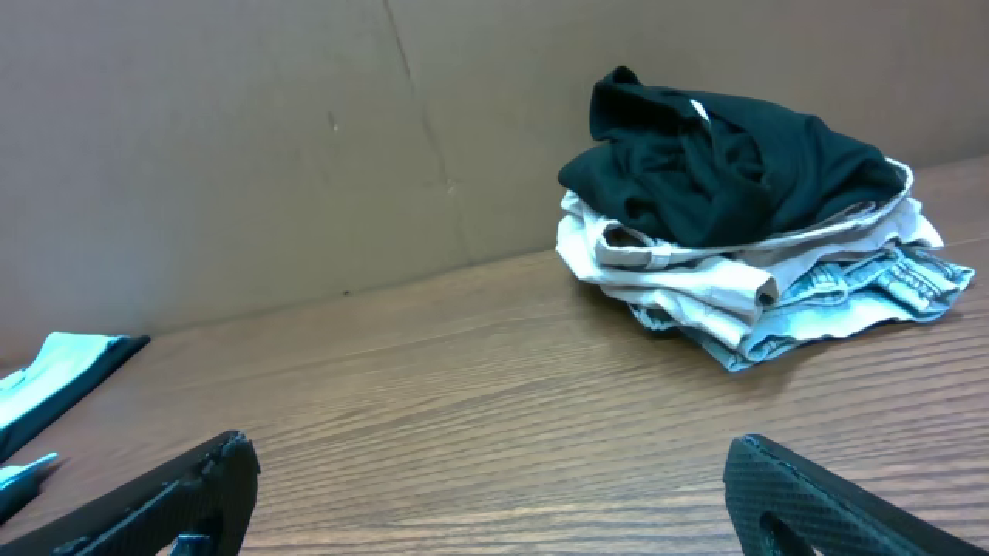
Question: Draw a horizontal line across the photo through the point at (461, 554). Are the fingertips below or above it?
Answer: Above.

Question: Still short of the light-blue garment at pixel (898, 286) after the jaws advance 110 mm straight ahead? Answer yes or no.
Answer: Yes.

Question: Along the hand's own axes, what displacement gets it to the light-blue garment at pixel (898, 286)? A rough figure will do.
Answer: 28 cm to the right; 8 cm down; 24 cm forward.

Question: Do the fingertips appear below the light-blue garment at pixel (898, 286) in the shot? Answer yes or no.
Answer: Yes.

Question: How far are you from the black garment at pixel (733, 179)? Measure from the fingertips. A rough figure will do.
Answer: Approximately 31 cm.

